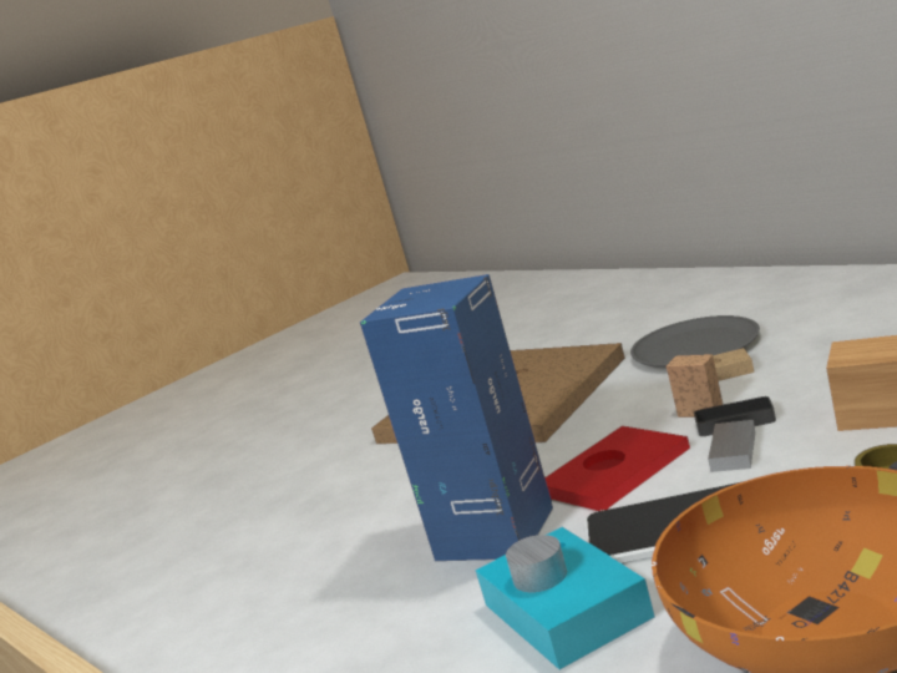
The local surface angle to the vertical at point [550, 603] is 90 degrees.
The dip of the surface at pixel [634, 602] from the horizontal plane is 90 degrees.
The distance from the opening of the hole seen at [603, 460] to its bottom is 0.9 cm.
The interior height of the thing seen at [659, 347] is 0.9 cm.
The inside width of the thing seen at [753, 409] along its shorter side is 3.0 cm.
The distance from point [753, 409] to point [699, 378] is 5.6 cm.
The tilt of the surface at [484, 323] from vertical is 0 degrees.
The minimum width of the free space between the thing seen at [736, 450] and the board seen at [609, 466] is 2.2 cm.
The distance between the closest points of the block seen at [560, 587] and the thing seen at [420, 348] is 3.4 cm.
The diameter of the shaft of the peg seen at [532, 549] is 3.9 cm.
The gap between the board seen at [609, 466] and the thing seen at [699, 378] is 5.0 cm.
